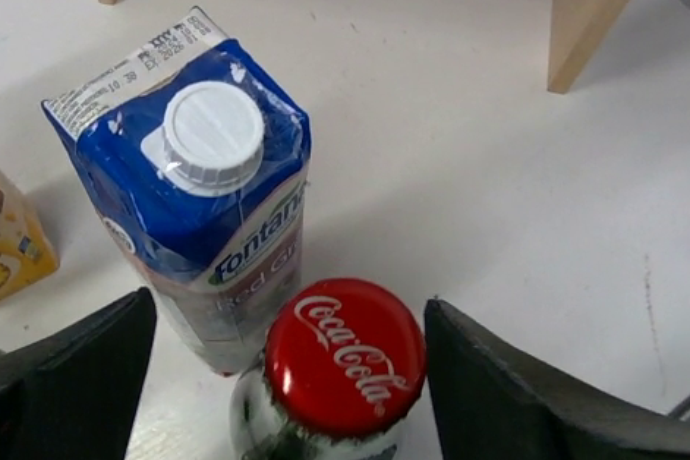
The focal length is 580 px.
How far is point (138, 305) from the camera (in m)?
0.138
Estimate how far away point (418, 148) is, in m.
0.442
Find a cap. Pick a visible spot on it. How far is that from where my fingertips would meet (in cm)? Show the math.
Where the fingertips would meet: pixel (287, 309), depth ≈ 14.9 cm
Cap: pixel (346, 347), depth ≈ 9.2 cm
Forward = object depth − fingertip depth = 9.2 − 14.9 = -5.7 cm
Right of the fingertips ≈ 1.2 cm
Down from the fingertips ≈ -0.1 cm
Distance = √(forward² + right² + down²) = √((-5.7)² + 1.2² + (-0.1)²) = 5.8 cm
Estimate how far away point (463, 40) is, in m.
0.485
